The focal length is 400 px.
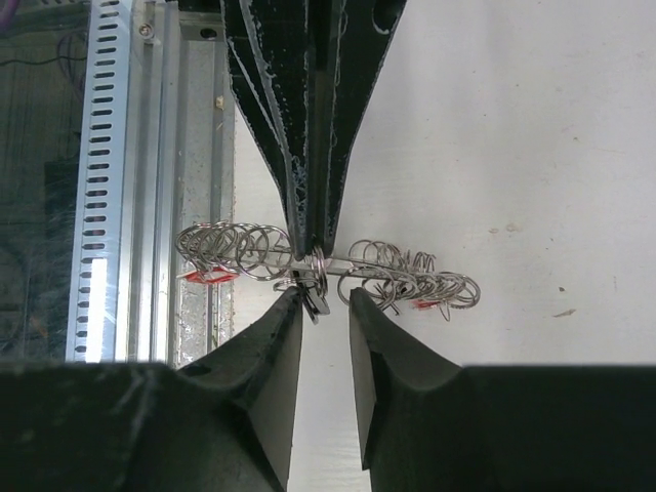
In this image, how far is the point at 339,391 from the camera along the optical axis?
0.28 metres

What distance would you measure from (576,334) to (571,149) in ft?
0.43

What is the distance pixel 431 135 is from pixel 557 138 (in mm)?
91

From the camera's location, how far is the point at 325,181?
0.13 m

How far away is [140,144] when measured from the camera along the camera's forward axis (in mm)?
315

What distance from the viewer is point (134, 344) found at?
0.961 ft

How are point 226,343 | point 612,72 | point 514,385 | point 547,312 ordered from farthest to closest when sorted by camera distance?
1. point 612,72
2. point 547,312
3. point 226,343
4. point 514,385

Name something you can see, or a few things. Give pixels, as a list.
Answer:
- small dark key (319,299)
- keyring (410,275)

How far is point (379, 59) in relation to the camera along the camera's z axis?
10.9 centimetres

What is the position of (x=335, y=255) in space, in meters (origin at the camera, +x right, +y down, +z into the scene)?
(0.004, 0.005, 0.282)

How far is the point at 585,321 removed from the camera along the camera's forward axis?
0.886ft

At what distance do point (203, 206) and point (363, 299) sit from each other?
0.21 meters

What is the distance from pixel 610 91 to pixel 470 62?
10.3cm

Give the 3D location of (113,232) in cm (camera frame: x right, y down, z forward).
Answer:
(-16.8, -1.3, 30.7)

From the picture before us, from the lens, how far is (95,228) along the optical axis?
0.31 m

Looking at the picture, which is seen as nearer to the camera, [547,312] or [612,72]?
[547,312]

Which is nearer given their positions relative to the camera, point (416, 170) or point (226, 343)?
point (226, 343)

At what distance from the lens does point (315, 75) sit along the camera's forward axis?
0.11 m
